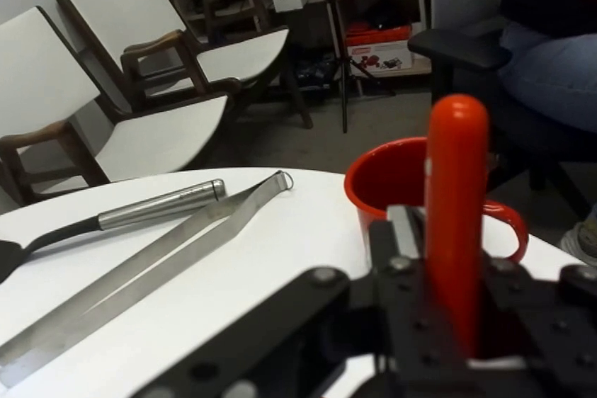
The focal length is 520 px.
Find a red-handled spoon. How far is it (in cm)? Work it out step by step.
Pixel: (456, 204)
Endpoints: (425, 224), (481, 226)
Size in the image = √((481 − 425)² + (226 − 224)²) = 56 px
Actual size ≈ 1.2 cm
Depth = focal length × actual size ÷ size in the image = 520 × 1.2 ÷ 56 = 11.1 cm
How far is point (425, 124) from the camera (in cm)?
215.5
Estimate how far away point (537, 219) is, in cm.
149.7
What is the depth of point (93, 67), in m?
1.911
